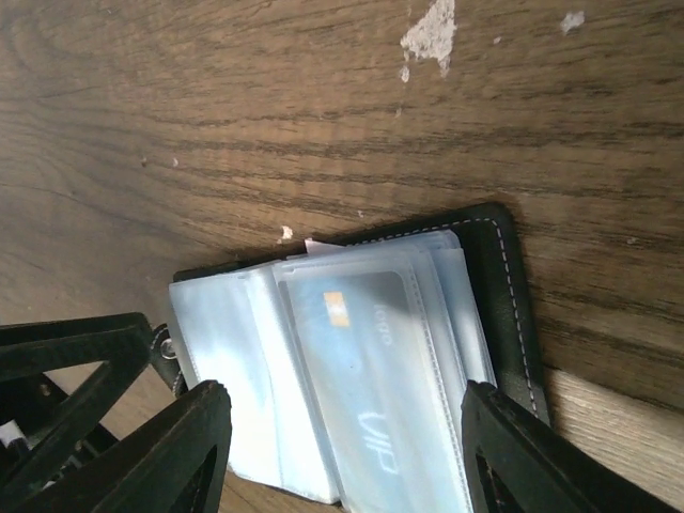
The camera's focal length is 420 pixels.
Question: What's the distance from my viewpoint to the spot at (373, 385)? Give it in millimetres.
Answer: approximately 121 mm

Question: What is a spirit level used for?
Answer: A spirit level is used to check whether a surface is perfectly horizontal or vertical.

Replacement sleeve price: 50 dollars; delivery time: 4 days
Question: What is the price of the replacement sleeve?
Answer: 50 dollars

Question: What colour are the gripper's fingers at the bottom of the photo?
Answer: The gripper's fingers are black.

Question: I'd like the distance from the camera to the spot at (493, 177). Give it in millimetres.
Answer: approximately 102 mm

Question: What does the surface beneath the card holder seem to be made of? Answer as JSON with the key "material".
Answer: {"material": "wood"}

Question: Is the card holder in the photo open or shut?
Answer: Open

